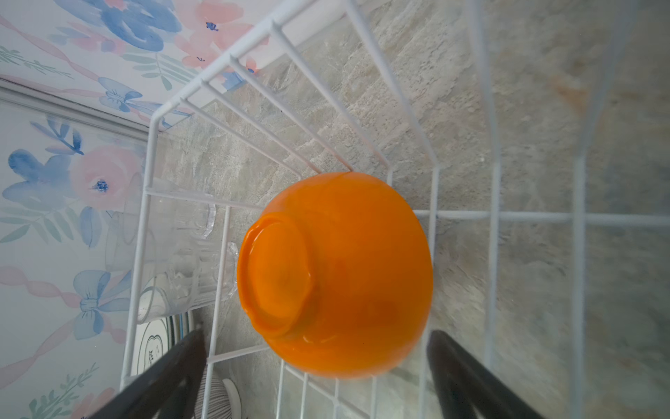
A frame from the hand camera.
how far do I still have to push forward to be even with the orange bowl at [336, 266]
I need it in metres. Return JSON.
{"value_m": 0.013}
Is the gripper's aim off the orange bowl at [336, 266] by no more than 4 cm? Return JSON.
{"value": true}
